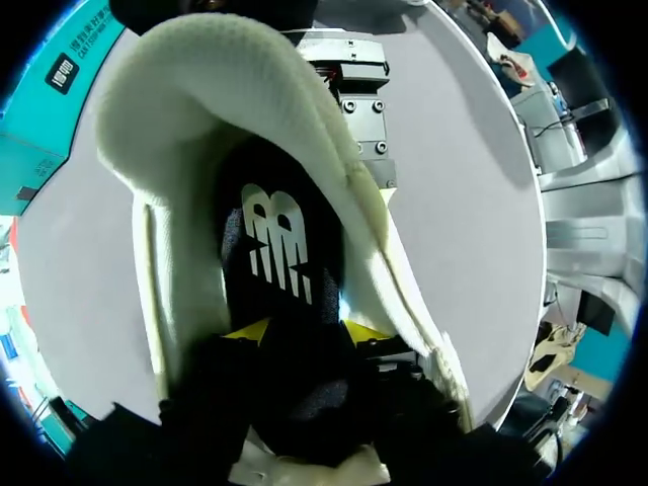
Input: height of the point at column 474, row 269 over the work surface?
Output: 0.0 cm
